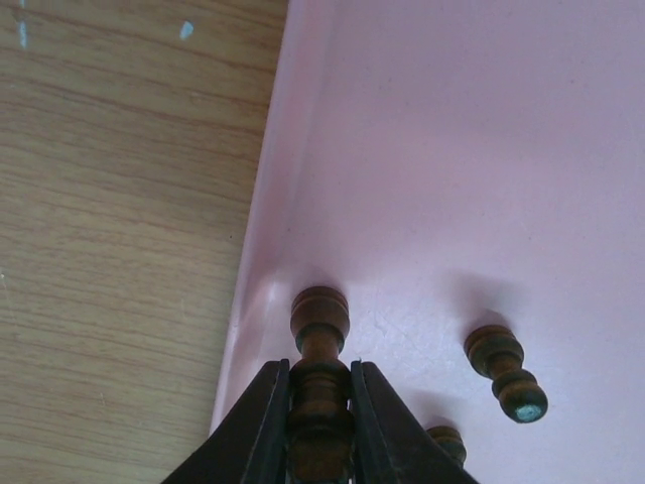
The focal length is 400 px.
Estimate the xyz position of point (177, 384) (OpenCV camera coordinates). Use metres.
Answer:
(-0.049, 0.048, 0.135)

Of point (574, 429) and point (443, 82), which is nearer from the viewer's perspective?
point (443, 82)

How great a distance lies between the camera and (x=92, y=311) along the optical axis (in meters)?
0.125

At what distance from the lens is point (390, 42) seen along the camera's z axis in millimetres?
91

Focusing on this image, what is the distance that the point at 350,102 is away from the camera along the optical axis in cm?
9.6

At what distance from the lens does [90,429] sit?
0.145 meters

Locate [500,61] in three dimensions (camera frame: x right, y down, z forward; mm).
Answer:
(43, -43, 92)

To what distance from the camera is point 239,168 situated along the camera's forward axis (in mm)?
106

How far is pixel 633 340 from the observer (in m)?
0.121

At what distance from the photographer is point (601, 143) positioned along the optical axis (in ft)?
0.324

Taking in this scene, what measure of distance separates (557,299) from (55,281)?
153 millimetres

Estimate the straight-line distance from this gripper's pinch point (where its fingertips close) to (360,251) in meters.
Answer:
0.038

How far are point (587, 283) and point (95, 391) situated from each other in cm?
16.4

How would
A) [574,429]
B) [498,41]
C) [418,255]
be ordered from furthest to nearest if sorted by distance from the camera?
[574,429] → [418,255] → [498,41]

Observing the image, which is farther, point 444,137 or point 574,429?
point 574,429

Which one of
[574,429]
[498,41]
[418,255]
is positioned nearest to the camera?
[498,41]

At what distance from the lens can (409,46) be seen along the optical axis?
0.091 m

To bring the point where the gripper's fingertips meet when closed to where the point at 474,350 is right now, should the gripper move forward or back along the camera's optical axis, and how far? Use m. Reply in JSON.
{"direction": "forward", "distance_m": 0.023}

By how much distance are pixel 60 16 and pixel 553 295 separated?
5.92 inches

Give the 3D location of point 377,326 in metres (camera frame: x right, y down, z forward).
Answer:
(0.018, 0.025, 0.121)

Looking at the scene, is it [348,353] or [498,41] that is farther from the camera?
[348,353]

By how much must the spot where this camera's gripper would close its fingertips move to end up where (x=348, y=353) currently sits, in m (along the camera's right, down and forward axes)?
(0.009, 0.000, 0.031)

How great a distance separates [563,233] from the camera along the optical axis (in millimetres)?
108

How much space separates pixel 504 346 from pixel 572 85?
71 mm

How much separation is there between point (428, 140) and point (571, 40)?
1.50 inches

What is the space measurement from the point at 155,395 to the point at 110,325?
3.1 centimetres

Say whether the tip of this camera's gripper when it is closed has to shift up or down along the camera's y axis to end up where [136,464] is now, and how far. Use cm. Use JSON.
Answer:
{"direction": "down", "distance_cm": 5.1}
